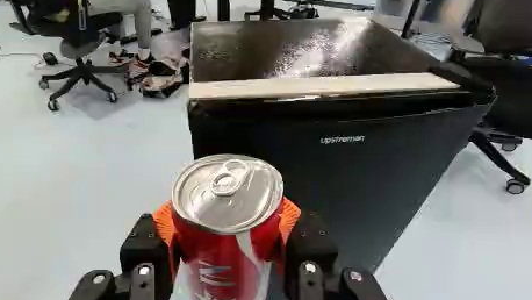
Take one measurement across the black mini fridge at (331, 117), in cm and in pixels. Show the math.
Actual span ≈ 60.9 cm
Edges: (200, 23), (431, 189)
Span in pixels = √((431 - 200)² + (189 - 23)²) = 284 px
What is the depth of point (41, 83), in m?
2.106
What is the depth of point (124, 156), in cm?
154.2
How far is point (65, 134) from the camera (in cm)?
170.9
